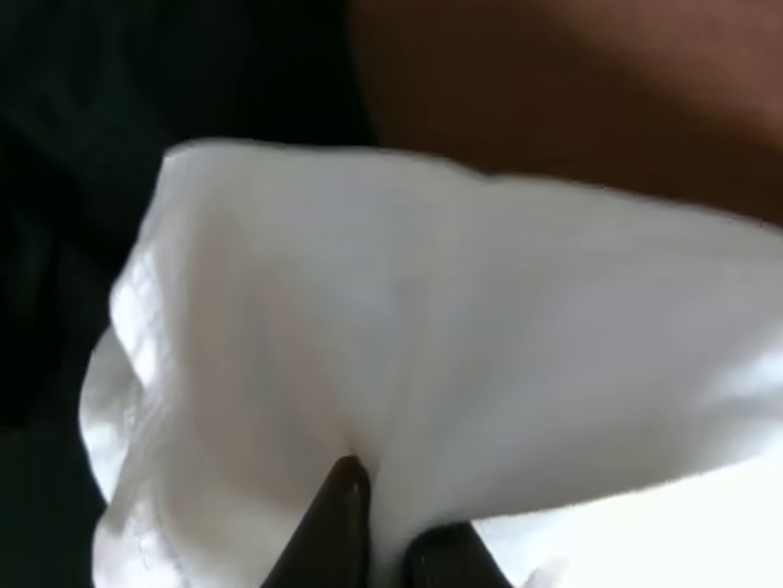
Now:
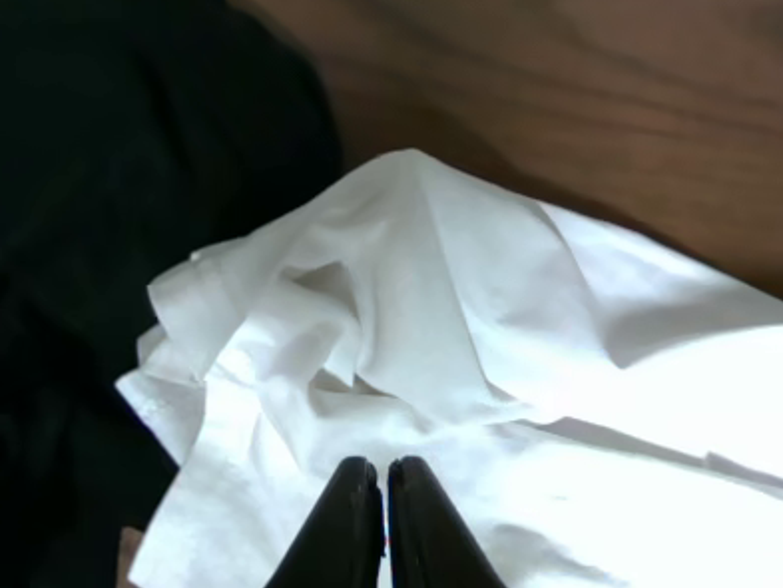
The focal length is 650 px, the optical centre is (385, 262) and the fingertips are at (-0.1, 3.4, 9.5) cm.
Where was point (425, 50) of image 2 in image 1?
out of view
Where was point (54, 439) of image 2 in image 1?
[39, 275]
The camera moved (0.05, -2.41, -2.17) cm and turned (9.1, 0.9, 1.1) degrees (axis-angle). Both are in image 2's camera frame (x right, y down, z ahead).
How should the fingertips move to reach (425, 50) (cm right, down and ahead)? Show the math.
In image 1: out of view, so can't triangulate
Depth by eye ≈ 29.1 cm
Right of the camera = (x − centre x) × depth / focal length = (425 − 385) × 29.1 / 650 = 1.8 cm
Down from the camera = (y − centre y) × depth / focal length = (50 − 262) × 29.1 / 650 = -9.5 cm
Offset = (right, down, depth) − fingertips = (1.8, -9.5, 29.1) − (-0.1, 3.4, 9.5) = (1.9, -12.9, 19.6) cm
Between the fingers? no
